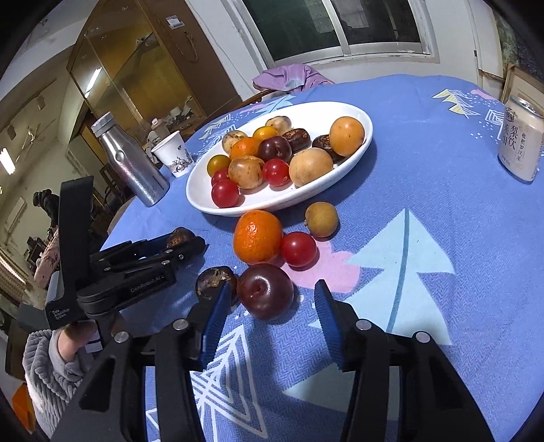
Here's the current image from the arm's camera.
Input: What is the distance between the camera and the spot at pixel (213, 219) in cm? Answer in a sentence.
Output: The distance from the camera to the spot at pixel (213, 219) is 25.0 cm.
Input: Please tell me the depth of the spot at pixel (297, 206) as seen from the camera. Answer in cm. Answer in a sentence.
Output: The camera sees the spot at pixel (297, 206) at a depth of 20.7 cm.
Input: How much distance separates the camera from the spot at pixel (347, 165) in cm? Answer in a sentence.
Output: Relative to the camera, the spot at pixel (347, 165) sits at a depth of 16.4 cm.
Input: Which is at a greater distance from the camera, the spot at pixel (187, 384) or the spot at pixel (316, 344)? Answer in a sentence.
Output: As for the spot at pixel (187, 384) and the spot at pixel (316, 344), the farther away is the spot at pixel (316, 344).
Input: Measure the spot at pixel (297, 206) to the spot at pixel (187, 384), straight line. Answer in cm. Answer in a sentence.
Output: The vector from the spot at pixel (297, 206) to the spot at pixel (187, 384) has a length of 18.2 cm.
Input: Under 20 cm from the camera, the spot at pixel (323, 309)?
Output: yes
